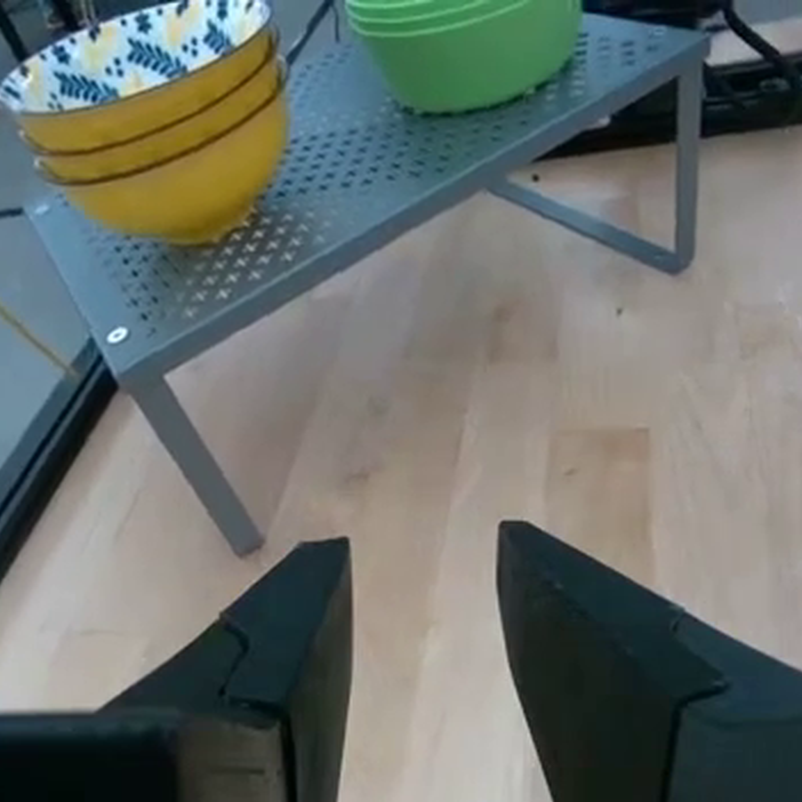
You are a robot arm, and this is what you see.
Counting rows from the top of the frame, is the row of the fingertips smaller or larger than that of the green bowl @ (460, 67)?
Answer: The row number is larger for the fingertips.
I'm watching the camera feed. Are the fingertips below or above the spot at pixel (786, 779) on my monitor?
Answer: In the frame, the fingertips are above the spot at pixel (786, 779).
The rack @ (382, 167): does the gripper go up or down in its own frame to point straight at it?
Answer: You'd move up.
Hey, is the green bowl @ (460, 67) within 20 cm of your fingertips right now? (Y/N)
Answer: N
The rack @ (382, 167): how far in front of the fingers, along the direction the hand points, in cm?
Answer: 26.6 cm in the pointing direction.
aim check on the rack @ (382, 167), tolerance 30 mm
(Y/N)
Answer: N
